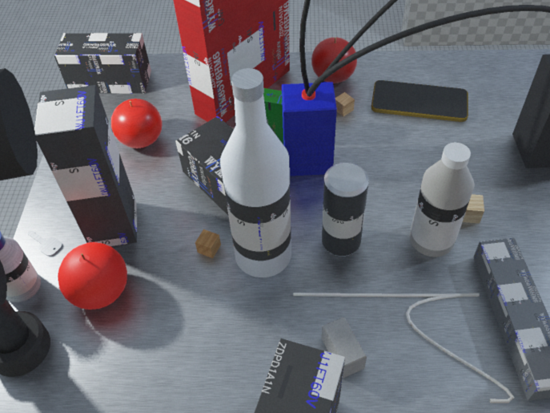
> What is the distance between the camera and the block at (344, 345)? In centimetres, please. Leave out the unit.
69.2
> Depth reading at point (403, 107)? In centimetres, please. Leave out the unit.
96.7
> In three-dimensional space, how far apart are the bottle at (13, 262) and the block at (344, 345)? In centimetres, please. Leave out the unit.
40.5
